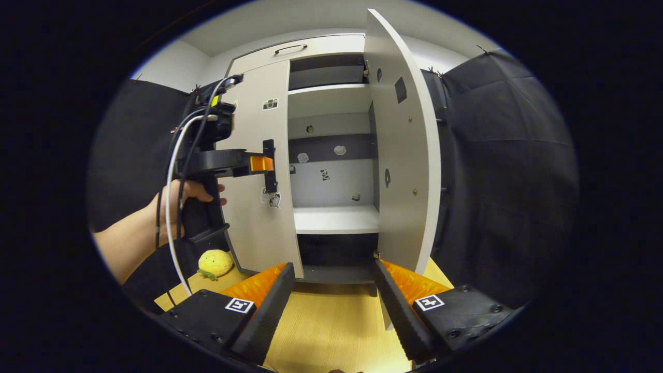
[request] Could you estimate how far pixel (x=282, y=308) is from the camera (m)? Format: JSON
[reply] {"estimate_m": 0.094}
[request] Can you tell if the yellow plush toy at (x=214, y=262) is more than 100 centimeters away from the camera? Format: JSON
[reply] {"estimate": false}
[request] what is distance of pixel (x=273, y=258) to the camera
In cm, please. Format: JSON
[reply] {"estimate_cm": 43.1}
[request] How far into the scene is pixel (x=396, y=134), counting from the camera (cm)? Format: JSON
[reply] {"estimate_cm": 23.6}
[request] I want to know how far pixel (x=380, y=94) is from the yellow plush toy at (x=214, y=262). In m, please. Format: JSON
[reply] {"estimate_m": 0.900}
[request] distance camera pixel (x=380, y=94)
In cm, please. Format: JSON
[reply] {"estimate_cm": 28.2}
